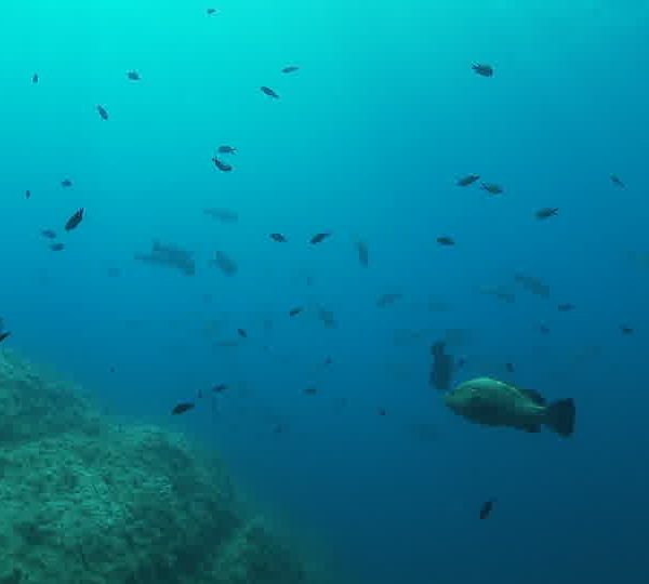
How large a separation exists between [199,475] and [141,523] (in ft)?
11.2

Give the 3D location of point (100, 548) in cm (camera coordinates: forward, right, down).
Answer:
(640, -234, 268)

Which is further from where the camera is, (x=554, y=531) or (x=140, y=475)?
(x=554, y=531)

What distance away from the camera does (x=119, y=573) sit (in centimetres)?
630

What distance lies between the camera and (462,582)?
2420 cm

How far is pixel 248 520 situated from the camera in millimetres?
11180

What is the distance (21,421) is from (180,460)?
2.62 meters

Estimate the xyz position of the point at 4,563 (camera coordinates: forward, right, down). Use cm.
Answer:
(564, -293, 250)

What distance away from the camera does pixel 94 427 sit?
11930 mm

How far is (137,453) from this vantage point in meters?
9.61

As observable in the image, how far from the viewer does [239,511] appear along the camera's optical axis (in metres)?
12.3

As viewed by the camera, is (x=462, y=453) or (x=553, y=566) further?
(x=462, y=453)

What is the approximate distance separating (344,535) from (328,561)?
6428 millimetres

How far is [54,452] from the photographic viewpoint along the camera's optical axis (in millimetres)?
8180

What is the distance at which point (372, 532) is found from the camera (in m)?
26.5

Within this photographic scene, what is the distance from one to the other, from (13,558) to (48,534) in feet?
1.64

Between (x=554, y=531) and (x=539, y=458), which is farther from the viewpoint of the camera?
(x=539, y=458)

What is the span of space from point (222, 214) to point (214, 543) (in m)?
22.5

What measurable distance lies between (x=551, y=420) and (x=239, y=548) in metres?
5.86

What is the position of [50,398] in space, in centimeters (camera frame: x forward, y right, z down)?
(1140, -509, 198)

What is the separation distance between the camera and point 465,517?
104 feet

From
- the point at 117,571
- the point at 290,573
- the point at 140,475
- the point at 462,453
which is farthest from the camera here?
the point at 462,453

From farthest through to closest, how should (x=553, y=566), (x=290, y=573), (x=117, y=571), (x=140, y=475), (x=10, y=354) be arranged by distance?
1. (x=553, y=566)
2. (x=10, y=354)
3. (x=290, y=573)
4. (x=140, y=475)
5. (x=117, y=571)
